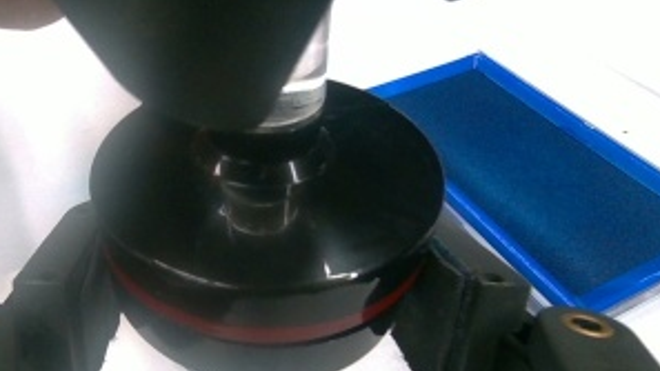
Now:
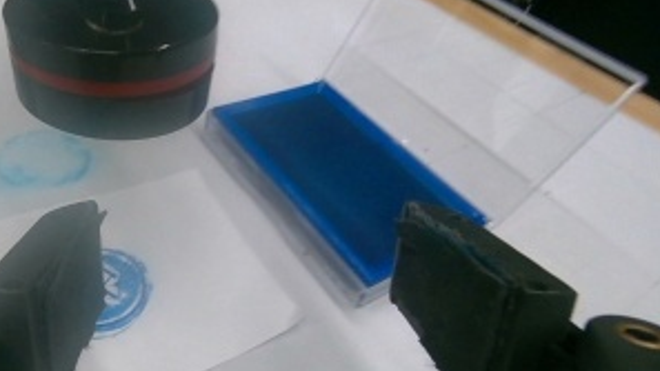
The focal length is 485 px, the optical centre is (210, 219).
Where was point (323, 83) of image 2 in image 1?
[480, 55]
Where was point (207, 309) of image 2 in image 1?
hidden
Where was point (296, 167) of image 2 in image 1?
[456, 165]
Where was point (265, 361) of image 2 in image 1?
out of view
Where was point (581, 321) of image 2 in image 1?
out of view
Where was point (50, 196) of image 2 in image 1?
hidden
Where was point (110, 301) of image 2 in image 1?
hidden
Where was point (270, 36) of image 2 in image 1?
[400, 3]
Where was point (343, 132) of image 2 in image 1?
[513, 115]
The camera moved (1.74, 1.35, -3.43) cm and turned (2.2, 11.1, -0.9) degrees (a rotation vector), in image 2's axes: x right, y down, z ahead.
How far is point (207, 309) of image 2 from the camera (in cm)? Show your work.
Match in image 1: hidden, so can't triangulate
Depth by eye ≈ 20.4 cm
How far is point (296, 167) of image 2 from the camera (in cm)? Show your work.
Match in image 1: (456, 165)
Lens distortion: small
Without the rotation = (456, 165) rotated by (-2.2, -11.1, 0.9) degrees = (347, 190)
Disparity in x = 347 − 296 = 51 px
Pixels from centre = 347 − 210 = 137 px
Depth = (focal length × move right − pixels from centre × move ahead) / disparity = (485 × 1.74 − 137 × (-3.43)) / 51 = (843.9 − (-469.91)) / 51 = 1313.81 / 51 = 25.8 cm
